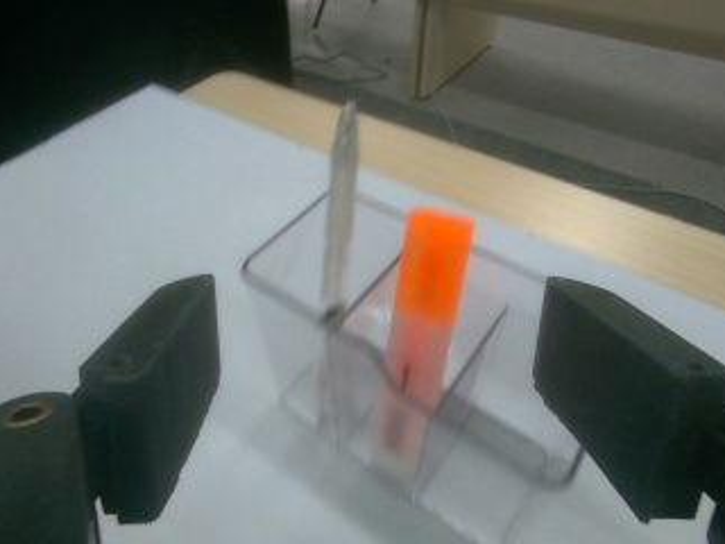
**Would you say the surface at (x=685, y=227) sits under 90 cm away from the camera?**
Yes

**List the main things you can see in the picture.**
Two dark gripper fingers, a clear divided holder, a slim pen, an orange-capped marker, and a white surface with a wooden edge behind it.

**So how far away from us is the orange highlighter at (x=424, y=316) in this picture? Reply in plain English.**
The orange highlighter at (x=424, y=316) sits about 19.1 cm away.

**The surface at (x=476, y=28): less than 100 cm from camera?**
No

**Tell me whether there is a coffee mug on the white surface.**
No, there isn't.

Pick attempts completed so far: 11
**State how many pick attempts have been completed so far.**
11 pick attempts

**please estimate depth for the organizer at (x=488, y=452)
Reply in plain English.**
Maybe 15.3 cm.

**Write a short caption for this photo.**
A robot gripper reaches around a clear holder containing a pen and an orange-capped marker.

